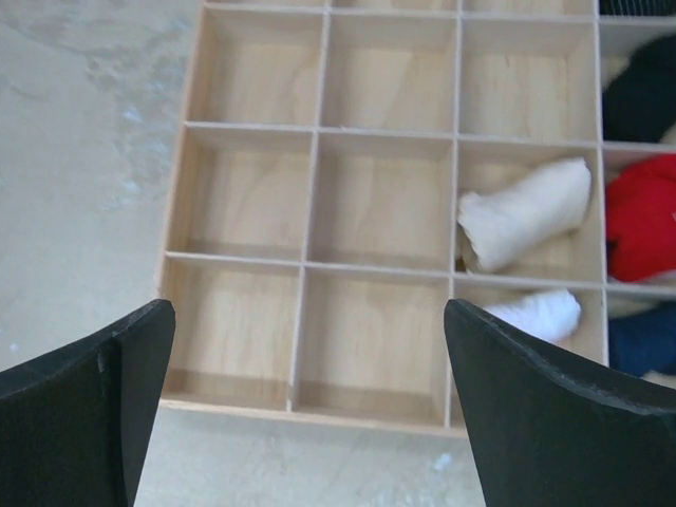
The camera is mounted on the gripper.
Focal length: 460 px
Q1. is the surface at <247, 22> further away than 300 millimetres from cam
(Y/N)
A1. Y

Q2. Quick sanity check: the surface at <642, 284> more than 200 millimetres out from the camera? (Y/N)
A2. Y

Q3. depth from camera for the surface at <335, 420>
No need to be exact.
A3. 322 millimetres

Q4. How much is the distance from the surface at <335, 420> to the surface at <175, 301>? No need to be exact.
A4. 162 millimetres

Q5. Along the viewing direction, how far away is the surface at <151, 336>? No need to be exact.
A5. 125 millimetres

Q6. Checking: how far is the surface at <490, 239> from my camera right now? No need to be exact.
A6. 342 millimetres

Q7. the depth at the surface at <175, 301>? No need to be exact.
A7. 372 millimetres

